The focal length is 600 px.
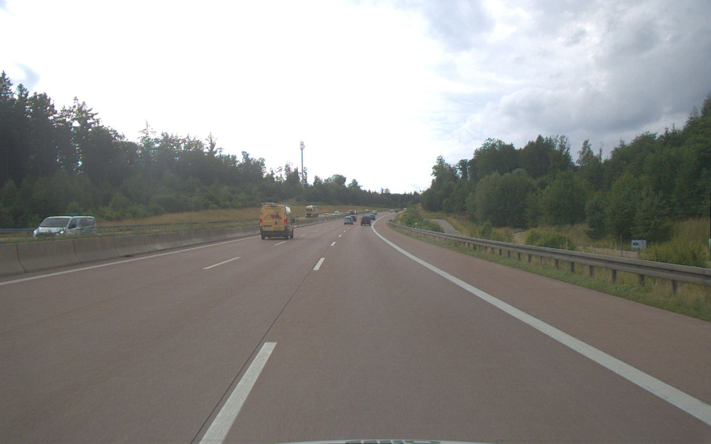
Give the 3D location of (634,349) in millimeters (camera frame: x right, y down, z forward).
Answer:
(3337, 1532, 7316)

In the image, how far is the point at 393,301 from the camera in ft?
37.6

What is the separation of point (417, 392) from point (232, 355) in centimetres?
248

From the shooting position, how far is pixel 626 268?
14.4 meters

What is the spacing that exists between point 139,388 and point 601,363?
482cm

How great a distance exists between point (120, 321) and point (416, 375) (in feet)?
17.4

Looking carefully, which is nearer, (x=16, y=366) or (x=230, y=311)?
(x=16, y=366)

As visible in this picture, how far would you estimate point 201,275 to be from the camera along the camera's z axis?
16861mm

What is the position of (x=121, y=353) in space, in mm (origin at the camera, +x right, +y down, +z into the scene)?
(-2773, 1486, 6914)

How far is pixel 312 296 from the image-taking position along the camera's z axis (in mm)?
12244

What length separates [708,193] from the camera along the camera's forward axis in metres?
58.4

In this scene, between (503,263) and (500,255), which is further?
(500,255)

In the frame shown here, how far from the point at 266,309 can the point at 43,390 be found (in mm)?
5141

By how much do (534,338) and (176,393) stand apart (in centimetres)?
475

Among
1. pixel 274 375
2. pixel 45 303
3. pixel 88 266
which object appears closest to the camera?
pixel 274 375

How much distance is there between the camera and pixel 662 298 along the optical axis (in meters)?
11.5

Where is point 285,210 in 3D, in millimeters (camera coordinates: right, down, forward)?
(-5577, -566, 44188)

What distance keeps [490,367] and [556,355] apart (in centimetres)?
106

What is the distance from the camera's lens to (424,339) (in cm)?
785

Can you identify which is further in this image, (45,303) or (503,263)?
(503,263)

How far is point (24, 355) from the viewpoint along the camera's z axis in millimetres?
6785

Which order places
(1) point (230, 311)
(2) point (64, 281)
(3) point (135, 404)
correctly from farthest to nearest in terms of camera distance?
(2) point (64, 281) > (1) point (230, 311) > (3) point (135, 404)

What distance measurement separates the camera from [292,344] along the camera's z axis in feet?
24.6
